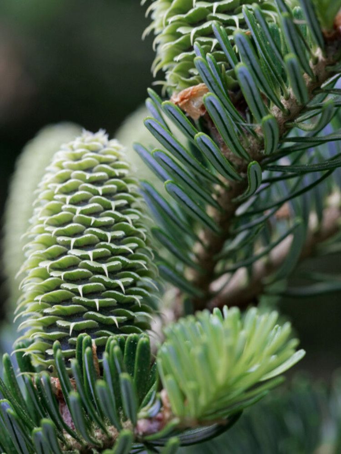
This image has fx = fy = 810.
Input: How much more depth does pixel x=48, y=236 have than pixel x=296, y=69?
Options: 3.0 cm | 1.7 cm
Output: 3.0 cm
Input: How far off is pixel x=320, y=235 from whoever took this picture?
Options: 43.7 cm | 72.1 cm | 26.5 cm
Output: 26.5 cm
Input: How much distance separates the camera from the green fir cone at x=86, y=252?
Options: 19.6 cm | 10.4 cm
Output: 19.6 cm
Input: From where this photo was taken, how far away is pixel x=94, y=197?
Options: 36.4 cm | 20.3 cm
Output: 20.3 cm
